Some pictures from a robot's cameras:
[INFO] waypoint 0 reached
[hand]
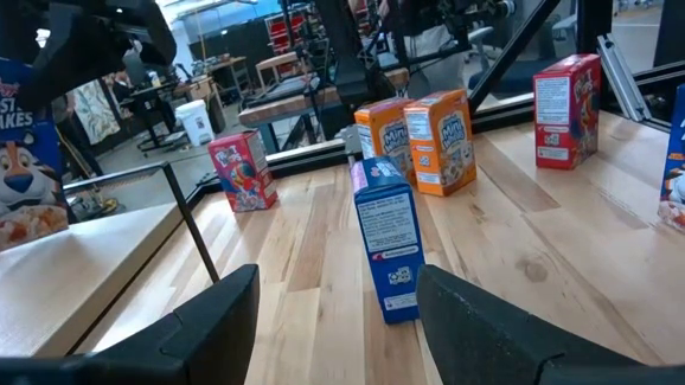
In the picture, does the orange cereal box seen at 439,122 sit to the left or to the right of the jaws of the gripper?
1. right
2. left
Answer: 1.
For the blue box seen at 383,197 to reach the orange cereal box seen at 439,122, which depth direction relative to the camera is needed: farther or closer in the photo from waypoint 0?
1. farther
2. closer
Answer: 1.
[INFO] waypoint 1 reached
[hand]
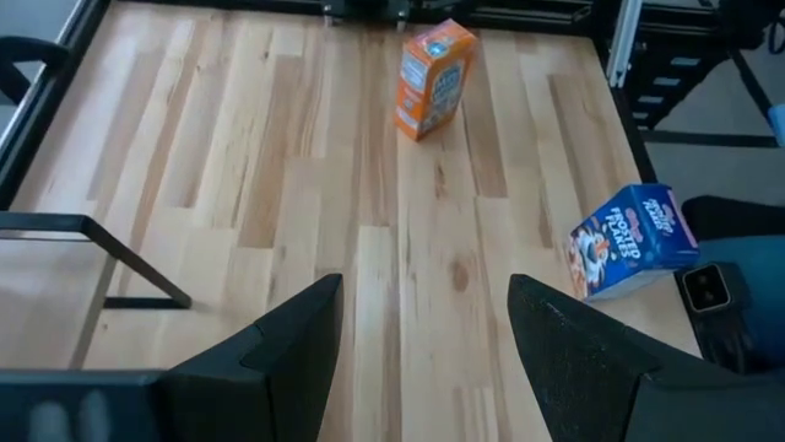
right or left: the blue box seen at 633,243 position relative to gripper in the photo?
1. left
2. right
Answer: 2.
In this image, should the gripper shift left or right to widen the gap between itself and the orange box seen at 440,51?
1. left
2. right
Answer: 1.
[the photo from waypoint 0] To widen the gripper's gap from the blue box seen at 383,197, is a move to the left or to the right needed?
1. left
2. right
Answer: 1.
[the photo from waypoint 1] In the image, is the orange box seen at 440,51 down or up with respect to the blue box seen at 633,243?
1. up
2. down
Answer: 1.
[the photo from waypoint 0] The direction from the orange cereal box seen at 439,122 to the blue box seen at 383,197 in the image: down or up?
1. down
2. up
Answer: 1.
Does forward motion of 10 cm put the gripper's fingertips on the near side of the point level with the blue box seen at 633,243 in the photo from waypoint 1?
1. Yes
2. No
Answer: 1.
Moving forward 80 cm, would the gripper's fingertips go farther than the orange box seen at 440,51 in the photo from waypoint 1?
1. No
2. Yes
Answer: 2.
